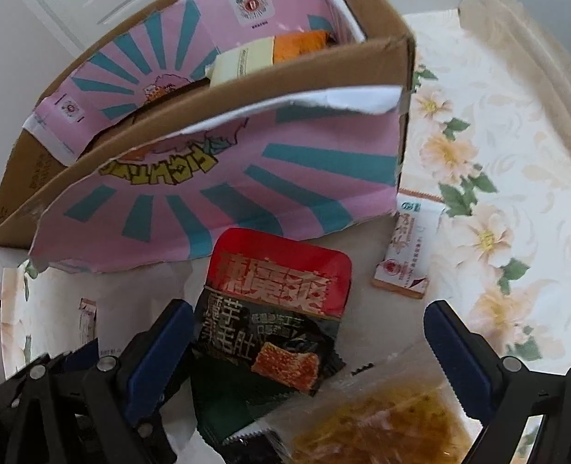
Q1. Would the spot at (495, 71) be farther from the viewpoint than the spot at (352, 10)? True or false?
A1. true

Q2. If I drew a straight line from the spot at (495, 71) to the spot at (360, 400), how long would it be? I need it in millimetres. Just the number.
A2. 250

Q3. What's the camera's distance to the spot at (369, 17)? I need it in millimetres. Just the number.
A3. 74

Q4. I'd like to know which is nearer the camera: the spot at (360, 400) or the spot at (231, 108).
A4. spot at (231, 108)

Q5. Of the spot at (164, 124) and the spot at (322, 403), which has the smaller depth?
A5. spot at (164, 124)

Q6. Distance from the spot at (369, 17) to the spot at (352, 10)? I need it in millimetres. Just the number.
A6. 25

